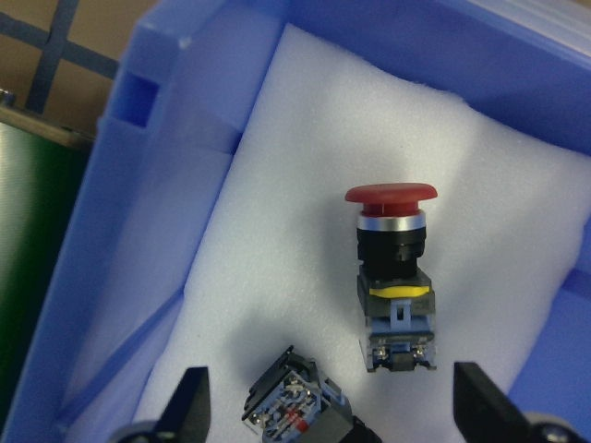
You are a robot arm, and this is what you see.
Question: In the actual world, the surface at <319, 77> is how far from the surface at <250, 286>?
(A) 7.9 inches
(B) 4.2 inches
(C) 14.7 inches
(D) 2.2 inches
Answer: B

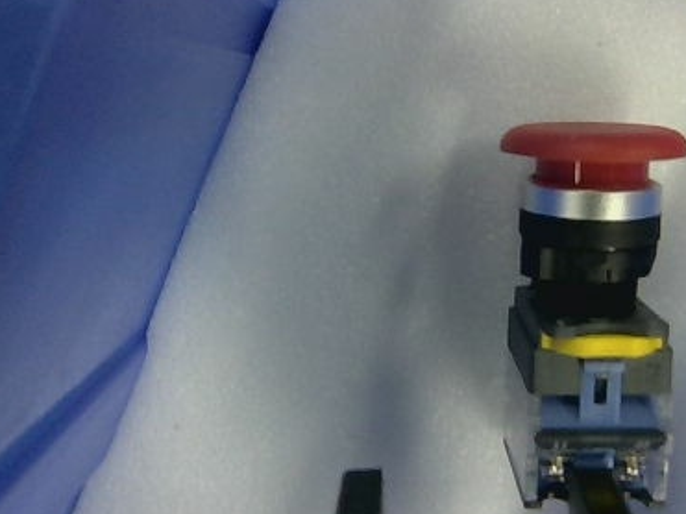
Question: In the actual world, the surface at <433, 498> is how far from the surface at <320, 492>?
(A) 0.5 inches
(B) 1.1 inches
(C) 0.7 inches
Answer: B

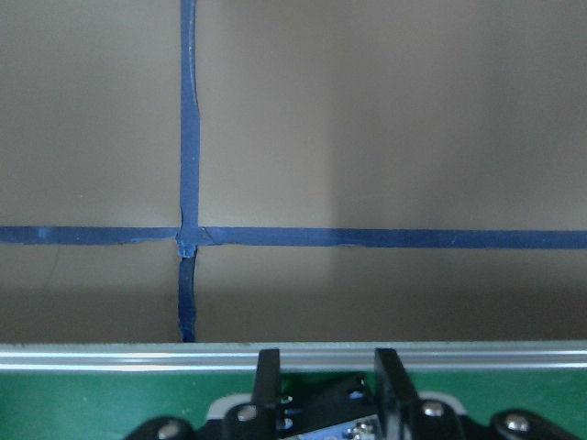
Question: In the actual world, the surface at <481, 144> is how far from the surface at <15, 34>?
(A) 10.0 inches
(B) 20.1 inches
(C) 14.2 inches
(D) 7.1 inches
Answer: A

